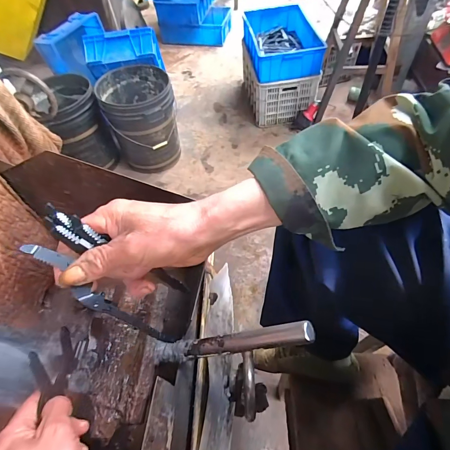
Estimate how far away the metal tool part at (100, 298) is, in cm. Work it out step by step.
Edge pixels: (40, 246), (160, 340)
Actual size ≈ 13.7 cm
Size in pixels = sqrt((160 - 40)^2 + (340 - 246)^2) = 152 px
Focal length ≈ 310 px
Distance = focal length * actual size / size in pixels = 310 * 13.7 / 152 = 27.9 cm
